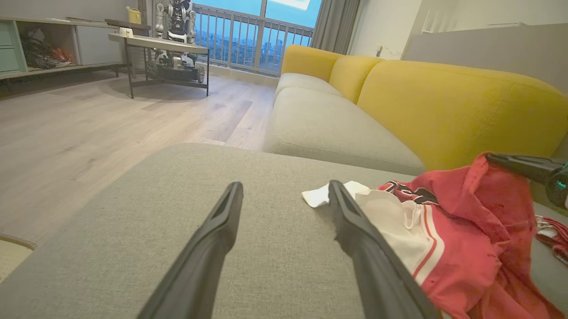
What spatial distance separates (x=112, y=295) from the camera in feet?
0.619

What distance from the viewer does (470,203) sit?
0.270 metres

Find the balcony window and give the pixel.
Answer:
[248, 37]

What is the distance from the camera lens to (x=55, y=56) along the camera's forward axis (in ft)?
5.502

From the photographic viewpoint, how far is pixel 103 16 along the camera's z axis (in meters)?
2.287

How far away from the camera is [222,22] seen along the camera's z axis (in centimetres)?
345.5

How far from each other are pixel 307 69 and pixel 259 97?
2.325ft

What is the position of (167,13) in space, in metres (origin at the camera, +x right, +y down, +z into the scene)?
(-1.271, -1.704, 2.290)

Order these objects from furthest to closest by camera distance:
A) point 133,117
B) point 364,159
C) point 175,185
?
point 133,117 → point 364,159 → point 175,185

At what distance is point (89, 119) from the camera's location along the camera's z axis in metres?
1.304

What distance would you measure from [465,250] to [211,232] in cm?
30.0

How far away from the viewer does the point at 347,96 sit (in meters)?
1.833

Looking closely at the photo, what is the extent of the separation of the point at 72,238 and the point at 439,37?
73.34 inches

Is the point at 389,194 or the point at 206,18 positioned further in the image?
the point at 206,18

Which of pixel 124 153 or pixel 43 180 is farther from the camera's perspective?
pixel 124 153

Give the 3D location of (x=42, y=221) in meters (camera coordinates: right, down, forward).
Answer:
(-0.767, 0.168, 0.647)

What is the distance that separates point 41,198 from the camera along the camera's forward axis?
0.722 m

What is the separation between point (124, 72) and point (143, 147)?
2.022m
